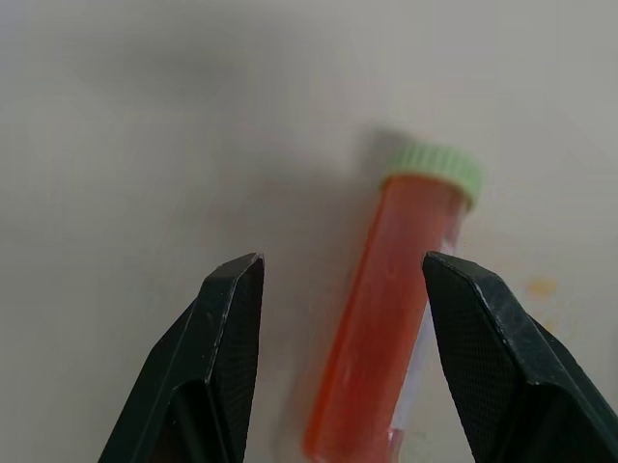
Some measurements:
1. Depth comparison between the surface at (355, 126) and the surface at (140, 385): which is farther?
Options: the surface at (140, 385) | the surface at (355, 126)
the surface at (355, 126)
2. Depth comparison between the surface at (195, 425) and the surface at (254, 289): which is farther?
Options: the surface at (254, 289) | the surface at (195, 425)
the surface at (254, 289)
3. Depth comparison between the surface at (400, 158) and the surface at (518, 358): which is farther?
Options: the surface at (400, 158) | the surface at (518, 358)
the surface at (400, 158)
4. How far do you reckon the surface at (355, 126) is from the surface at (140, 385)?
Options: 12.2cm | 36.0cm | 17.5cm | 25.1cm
12.2cm
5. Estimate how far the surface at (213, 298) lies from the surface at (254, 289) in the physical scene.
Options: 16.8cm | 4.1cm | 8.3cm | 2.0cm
2.0cm
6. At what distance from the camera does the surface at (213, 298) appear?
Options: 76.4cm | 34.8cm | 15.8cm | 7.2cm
7.2cm
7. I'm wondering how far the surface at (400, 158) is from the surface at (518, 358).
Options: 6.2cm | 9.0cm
9.0cm
